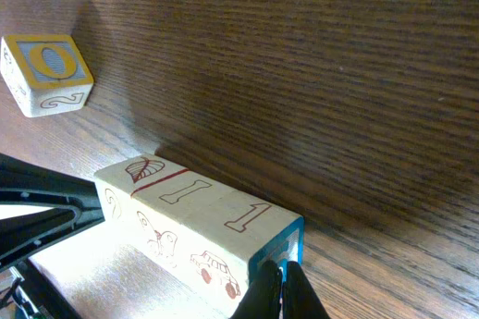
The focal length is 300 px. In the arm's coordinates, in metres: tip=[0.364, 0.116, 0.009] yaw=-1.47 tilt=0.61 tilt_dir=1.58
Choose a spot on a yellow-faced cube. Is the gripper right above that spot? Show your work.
Yellow-faced cube: pixel (43, 68)
Where the gripper would land: (309, 245)
Error right in the image ≈ -0.146 m
Error up in the image ≈ 0.057 m
Image right, in the arm's axes = (cos(yaw), sin(yaw)) = (cos(-1.47), sin(-1.47)) = (0.101, -0.995)
Image up, in the arm's axes = (-sin(yaw), cos(yaw)) = (0.995, 0.101)
Move = error right · image right + error up · image up = -0.146 · (0.101, -0.995) + 0.057 · (0.995, 0.101) = (0.042, 0.151) m
Goal = tip + move = (0.364, 0.116) + (0.042, 0.151) = (0.406, 0.267) m
Length of the move = √(0.042² + 0.151²) = 0.157 m
Lined up (within 0.02 m)? 0.157 ≥ 0.02, so no
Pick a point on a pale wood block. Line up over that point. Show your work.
Pale wood block: pixel (205, 229)
Where the gripper would land: (309, 245)
Error right in the image ≈ -0.024 m
Error up in the image ≈ 0.011 m
Image right, in the arm's axes = (cos(yaw), sin(yaw)) = (cos(-1.47), sin(-1.47)) = (0.101, -0.995)
Image up, in the arm's axes = (-sin(yaw), cos(yaw)) = (0.995, 0.101)
Move = error right · image right + error up · image up = -0.024 · (0.101, -0.995) + 0.011 · (0.995, 0.101) = (0.009, 0.025) m
Goal = tip + move = (0.364, 0.116) + (0.009, 0.025) = (0.373, 0.141) m
Length of the move = √(0.009² + 0.025²) = 0.027 m
Lined up to begin with (within 0.02 m)? 0.027 ≥ 0.02, so no
